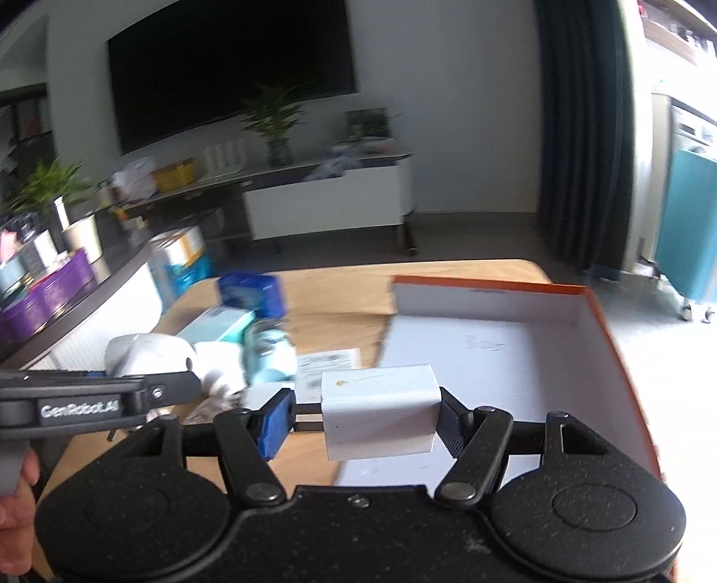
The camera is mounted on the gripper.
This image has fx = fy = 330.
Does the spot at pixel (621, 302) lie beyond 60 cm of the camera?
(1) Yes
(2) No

1

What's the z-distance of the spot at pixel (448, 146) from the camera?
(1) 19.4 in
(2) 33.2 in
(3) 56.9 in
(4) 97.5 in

3

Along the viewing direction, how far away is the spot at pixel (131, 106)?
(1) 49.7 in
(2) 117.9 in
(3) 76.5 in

1

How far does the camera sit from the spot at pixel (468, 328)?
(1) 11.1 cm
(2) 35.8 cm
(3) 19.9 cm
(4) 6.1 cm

2

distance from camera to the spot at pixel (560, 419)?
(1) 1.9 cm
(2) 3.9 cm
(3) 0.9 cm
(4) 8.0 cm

4

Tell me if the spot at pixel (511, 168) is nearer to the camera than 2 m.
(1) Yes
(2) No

1

